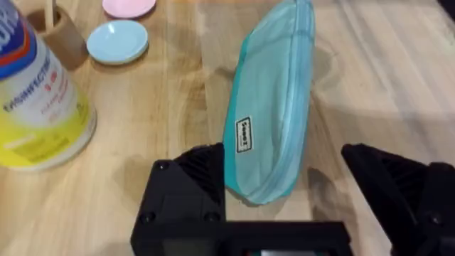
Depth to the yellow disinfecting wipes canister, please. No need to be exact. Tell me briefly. The z-distance from the camera to the yellow disinfecting wipes canister is 22cm.
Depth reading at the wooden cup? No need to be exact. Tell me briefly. The estimated depth of the wooden cup from the camera is 30cm.
